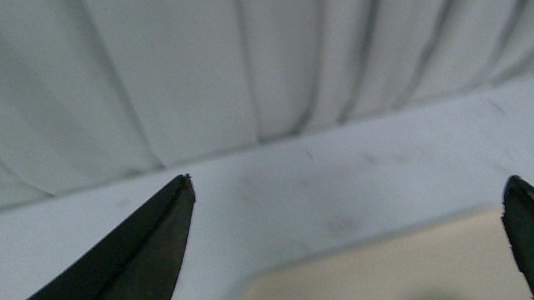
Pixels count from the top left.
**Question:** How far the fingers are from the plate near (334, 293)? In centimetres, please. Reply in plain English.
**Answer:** Looks like 27.5cm.

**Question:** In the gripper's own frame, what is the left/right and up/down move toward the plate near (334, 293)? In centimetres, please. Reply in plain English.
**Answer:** The gripper should go 1.7cm to the right and 24.1cm down.

